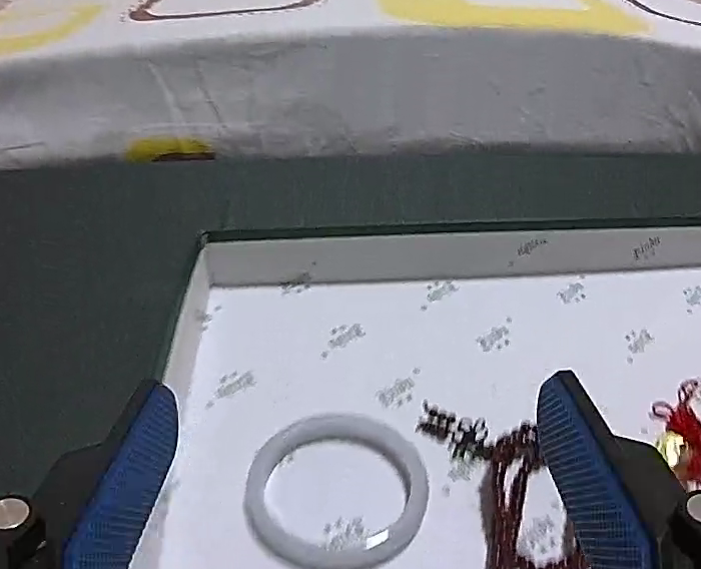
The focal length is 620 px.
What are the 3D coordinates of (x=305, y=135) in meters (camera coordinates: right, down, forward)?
(-0.038, -0.126, 0.511)

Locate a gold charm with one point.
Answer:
[686, 438]

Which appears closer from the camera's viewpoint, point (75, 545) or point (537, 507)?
point (75, 545)

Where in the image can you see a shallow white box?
(451, 257)

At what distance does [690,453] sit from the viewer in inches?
8.88

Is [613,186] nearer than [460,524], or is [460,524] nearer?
[460,524]

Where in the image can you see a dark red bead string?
(516,523)

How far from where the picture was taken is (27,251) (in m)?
0.383

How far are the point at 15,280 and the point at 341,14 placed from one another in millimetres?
369

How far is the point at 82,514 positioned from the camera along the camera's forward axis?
0.251ft

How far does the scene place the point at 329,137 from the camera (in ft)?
1.678

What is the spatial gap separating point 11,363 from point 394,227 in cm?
22.0

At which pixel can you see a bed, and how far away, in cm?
[250,42], 49.1 cm

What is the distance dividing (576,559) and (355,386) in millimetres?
125

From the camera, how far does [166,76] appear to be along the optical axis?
0.499 metres

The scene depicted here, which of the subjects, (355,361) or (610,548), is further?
(355,361)

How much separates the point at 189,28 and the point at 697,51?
0.479m

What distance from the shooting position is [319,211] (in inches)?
16.83

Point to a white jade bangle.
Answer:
[337,500]

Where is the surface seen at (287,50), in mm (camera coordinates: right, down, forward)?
(-54, -197, 491)

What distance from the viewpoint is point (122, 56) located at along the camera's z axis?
19.49 inches

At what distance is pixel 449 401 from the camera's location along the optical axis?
0.268 m
